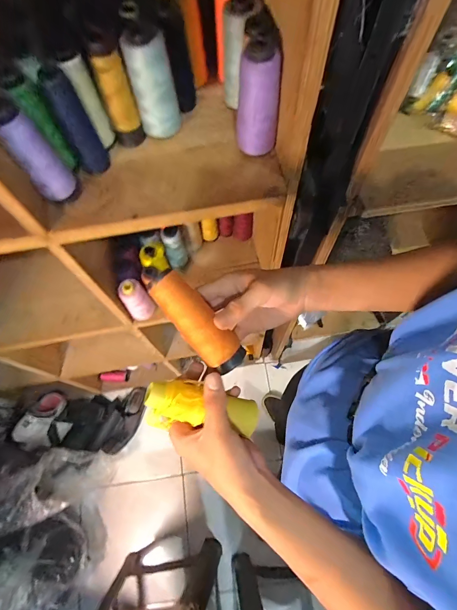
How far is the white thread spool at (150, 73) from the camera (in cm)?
39.0
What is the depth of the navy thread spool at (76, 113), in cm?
37.4
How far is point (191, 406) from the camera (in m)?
0.284
